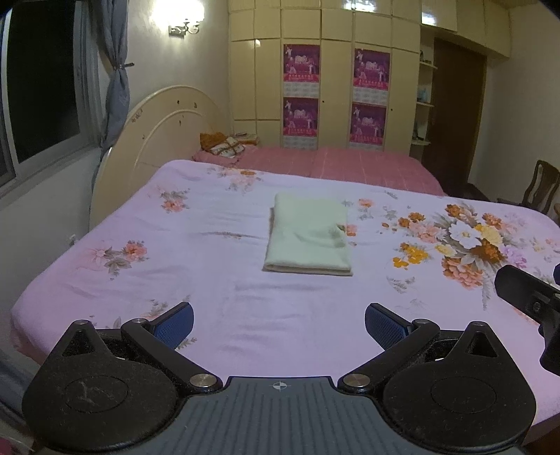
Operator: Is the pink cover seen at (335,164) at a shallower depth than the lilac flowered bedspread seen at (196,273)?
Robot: No.
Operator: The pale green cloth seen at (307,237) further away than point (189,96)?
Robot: No.
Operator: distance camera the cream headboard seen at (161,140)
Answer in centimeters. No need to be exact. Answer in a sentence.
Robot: The camera is separated from the cream headboard seen at (161,140) by 152 centimeters.
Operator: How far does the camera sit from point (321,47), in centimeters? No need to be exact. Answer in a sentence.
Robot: Point (321,47) lies at roughly 217 centimeters from the camera.
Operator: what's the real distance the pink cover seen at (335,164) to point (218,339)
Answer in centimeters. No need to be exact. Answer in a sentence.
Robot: As the crow flies, the pink cover seen at (335,164) to point (218,339) is 176 centimeters.
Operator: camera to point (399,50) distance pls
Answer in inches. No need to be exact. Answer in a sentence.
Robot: The camera is separated from point (399,50) by 80 inches.
